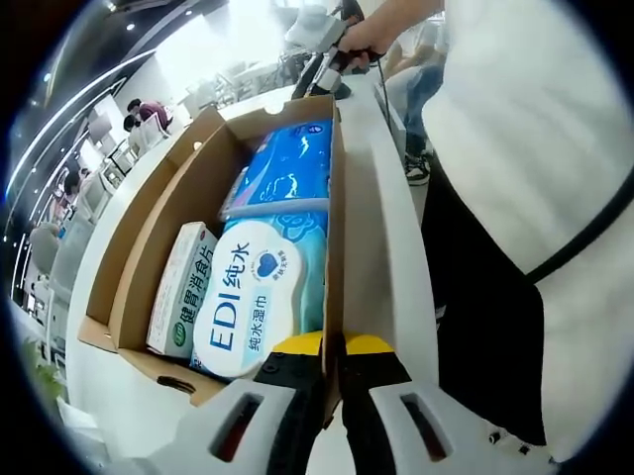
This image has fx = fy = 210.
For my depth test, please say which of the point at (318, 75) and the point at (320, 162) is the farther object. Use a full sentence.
Of the point at (318, 75) and the point at (320, 162), the camera is farther from the point at (318, 75).
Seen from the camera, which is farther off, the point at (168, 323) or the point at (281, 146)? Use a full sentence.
When the point at (168, 323) and the point at (281, 146) are compared by camera distance, the farther is the point at (281, 146).
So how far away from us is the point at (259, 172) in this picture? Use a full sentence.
The distance between the lens and the point at (259, 172) is 0.187 meters.
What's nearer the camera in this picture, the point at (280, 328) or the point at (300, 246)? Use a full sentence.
Of the point at (300, 246) and the point at (280, 328), the one nearer the lens is the point at (280, 328).
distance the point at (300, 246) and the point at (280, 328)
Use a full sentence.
The point at (300, 246) and the point at (280, 328) are 0.056 meters apart.
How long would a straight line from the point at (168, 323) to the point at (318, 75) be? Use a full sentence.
The estimated distance from the point at (318, 75) to the point at (168, 323) is 0.332 meters.
